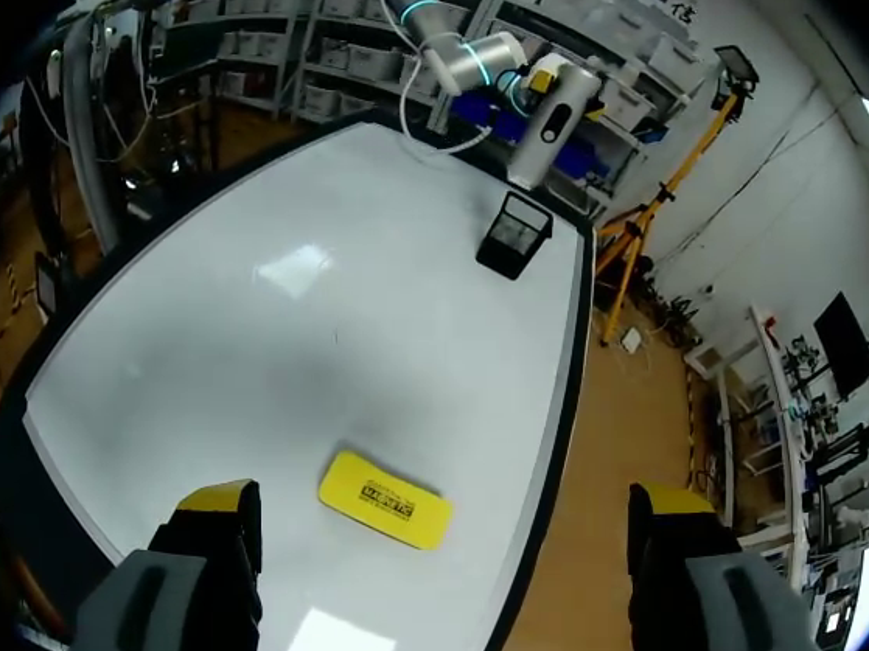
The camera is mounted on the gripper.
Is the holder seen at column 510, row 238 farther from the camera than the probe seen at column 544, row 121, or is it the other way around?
The holder is farther.
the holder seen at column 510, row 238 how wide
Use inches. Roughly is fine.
The holder seen at column 510, row 238: about 3 in.
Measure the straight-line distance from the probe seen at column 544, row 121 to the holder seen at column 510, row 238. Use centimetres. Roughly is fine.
I'd say 17 cm.
